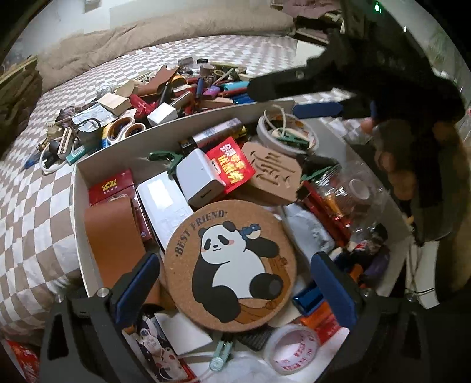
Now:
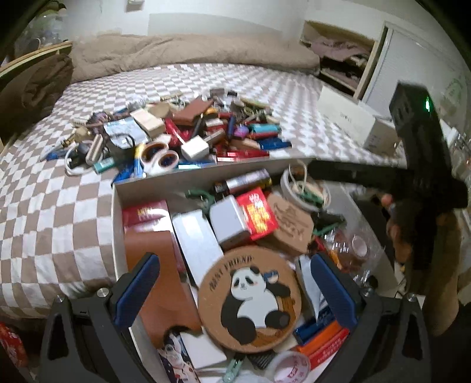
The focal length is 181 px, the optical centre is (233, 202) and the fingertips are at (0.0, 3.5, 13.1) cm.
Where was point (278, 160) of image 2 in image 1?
[249, 105]
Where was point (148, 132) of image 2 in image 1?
[113, 111]
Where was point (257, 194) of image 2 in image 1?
[229, 145]
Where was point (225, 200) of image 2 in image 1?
[191, 153]
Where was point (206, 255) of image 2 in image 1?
[174, 218]
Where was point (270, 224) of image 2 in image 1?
[246, 172]
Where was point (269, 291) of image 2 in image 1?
[250, 251]
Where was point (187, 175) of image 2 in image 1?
[149, 136]
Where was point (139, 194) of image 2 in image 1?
[103, 168]
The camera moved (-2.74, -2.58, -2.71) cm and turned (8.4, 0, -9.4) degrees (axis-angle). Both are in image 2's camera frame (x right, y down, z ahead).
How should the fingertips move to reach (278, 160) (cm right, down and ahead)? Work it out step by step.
In image 1: (249, 105)
Lens distortion: too large to triangulate
Depth ≈ 26.0 cm
Right of the camera ≈ 6.6 cm
Down from the camera ≈ -6.3 cm
Offset = (right, down, depth) − fingertips = (6.6, -6.3, 26.0) − (0.0, 3.5, 13.1) = (6.6, -9.8, 12.9) cm
Between the fingers? no
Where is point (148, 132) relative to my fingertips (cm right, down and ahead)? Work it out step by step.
In image 1: (113, 111)
Lens distortion: too large to triangulate
Depth ≈ 27.3 cm
Right of the camera ≈ -14.8 cm
Down from the camera ≈ -12.0 cm
Offset = (right, down, depth) − fingertips = (-14.8, -12.0, 27.3) − (0.0, 3.5, 13.1) = (-14.8, -15.5, 14.2) cm
Between the fingers? no
